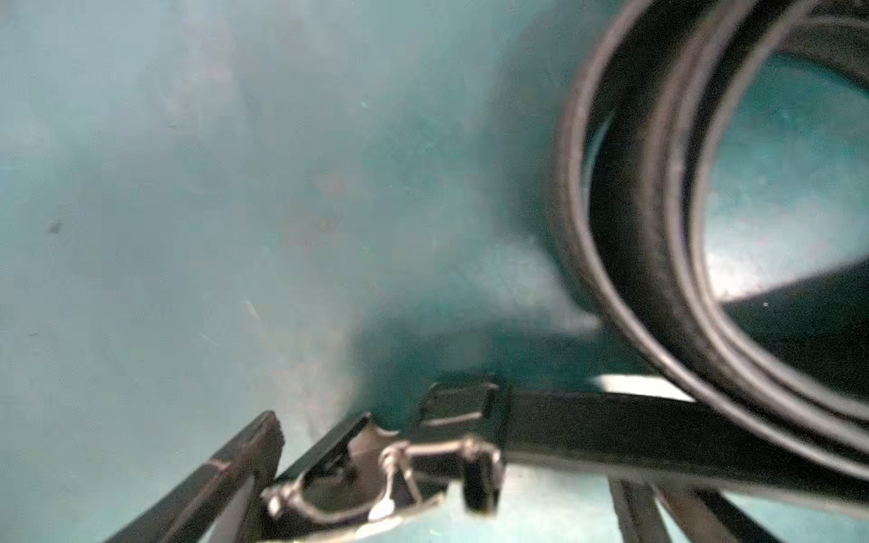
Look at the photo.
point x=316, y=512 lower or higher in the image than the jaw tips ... Lower
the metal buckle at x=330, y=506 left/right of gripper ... Left
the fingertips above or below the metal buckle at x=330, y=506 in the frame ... Above
